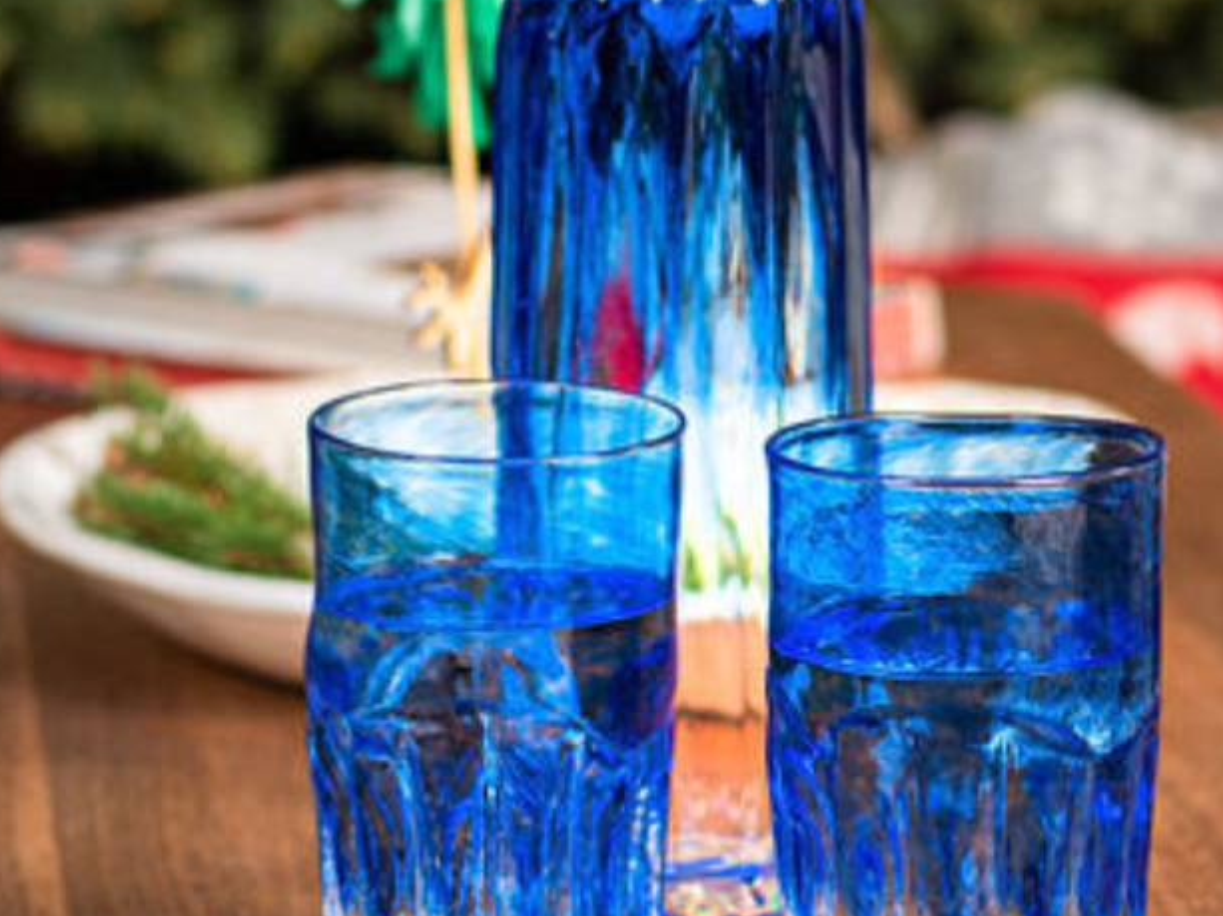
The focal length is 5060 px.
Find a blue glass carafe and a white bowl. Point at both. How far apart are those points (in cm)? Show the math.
Blue glass carafe: pixel (683, 112), depth ~ 99.4 cm
White bowl: pixel (274, 440), depth ~ 127.5 cm
Difference across the image ~ 12.8 cm
Depth difference = 127.5 - 99.4 = 28.1 cm
Distance = sqrt(difference across the image**2 + depth difference**2) = sqrt(12.8**2 + 28.1**2) = 30.9 cm
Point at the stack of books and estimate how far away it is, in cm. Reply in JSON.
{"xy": [256, 286], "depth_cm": 142.7}
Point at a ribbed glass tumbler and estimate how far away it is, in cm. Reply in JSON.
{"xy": [966, 757], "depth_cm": 90.4}
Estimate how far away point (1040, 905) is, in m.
0.91
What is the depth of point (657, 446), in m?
0.94
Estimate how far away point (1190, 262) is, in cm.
218.4
